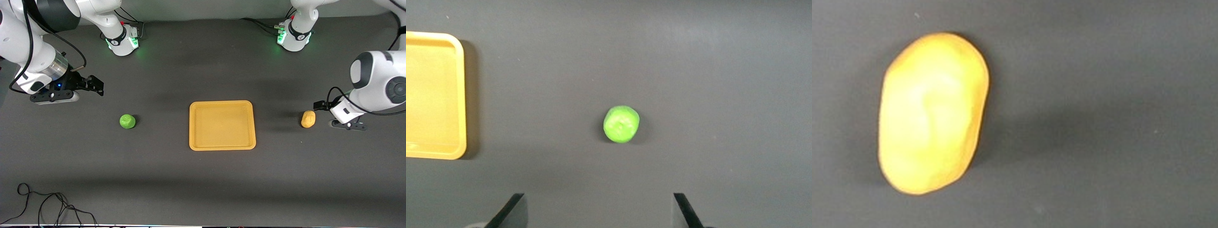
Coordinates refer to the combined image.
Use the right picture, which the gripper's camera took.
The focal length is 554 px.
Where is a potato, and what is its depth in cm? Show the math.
Pixel: (930, 113)
Opposite edges: (917, 194), (944, 32)
Apparent size = √((944 - 917)² + (194 - 32)²) = 164 px
Physical size ≈ 9.1 cm
Depth = focal length · physical size / apparent size = 554 · 9.1 / 164 = 30.7 cm
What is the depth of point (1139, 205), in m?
0.368
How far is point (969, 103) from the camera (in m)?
0.293
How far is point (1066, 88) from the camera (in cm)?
33.7
